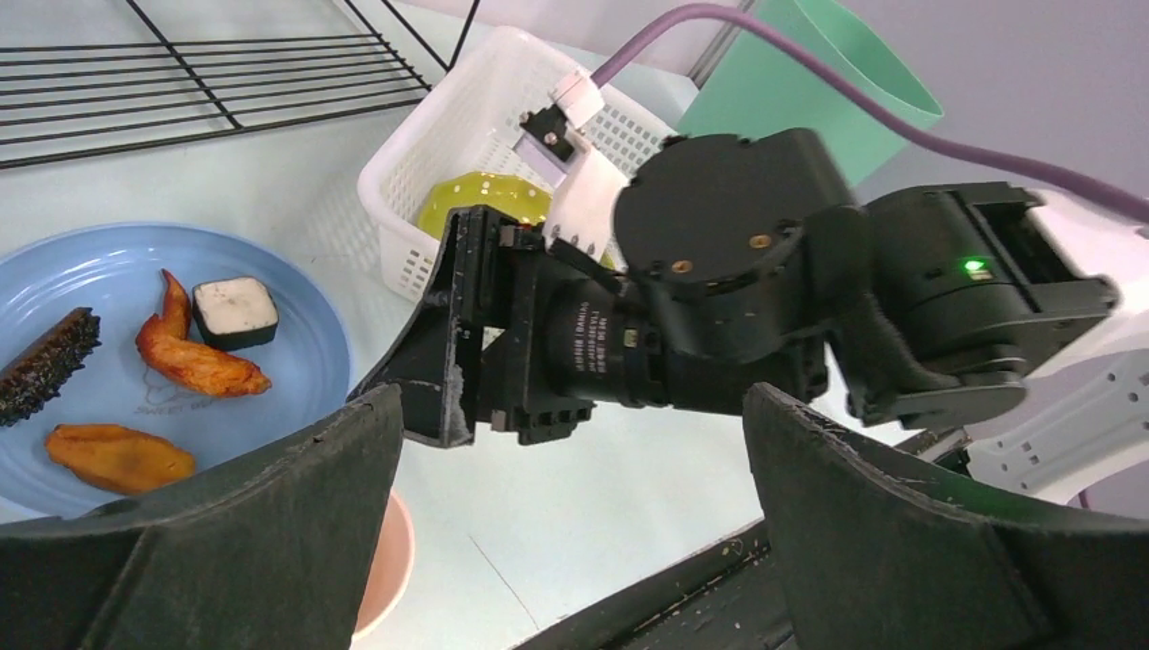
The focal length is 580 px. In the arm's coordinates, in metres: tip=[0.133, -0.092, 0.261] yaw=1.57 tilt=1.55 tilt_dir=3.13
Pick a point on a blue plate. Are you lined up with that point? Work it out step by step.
Blue plate: pixel (94, 267)
Spot straight below the gripper: (392, 576)
Offset right in the picture ≈ -0.200 m
Offset up in the picture ≈ 0.172 m
Picture right, in the arm's axes = (cos(yaw), sin(yaw)) = (cos(1.57), sin(1.57)) = (0.001, 1.000)
Picture up, in the arm's axes = (-sin(yaw), cos(yaw)) = (-1.000, 0.001)
Move = offset right × picture right + offset up × picture up = -0.200 × (0.001, 1.000) + 0.172 × (-1.000, 0.001) = (-0.172, -0.200) m
Goal = tip + move = (0.133, -0.092) + (-0.172, -0.200) = (-0.039, -0.292) m
Length of the move = √((-0.172)² + (-0.200)²) = 0.264 m
Lined up (within 0.02 m)? 0.264 ≥ 0.02, so no
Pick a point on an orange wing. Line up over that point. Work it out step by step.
Orange wing: pixel (213, 373)
Spot straight below the gripper: (392, 576)
Offset right in the picture ≈ -0.113 m
Offset up in the picture ≈ 0.111 m
Picture right, in the arm's axes = (cos(yaw), sin(yaw)) = (cos(1.57), sin(1.57)) = (0.001, 1.000)
Picture up, in the arm's axes = (-sin(yaw), cos(yaw)) = (-1.000, 0.001)
Move = offset right × picture right + offset up × picture up = -0.113 × (0.001, 1.000) + 0.111 × (-1.000, 0.001) = (-0.111, -0.113) m
Goal = tip + move = (0.133, -0.092) + (-0.111, -0.113) = (0.022, -0.205) m
Length of the move = √((-0.111)² + (-0.113)²) = 0.158 m
Lined up to begin with (within 0.02 m)? 0.158 ≥ 0.02, so no
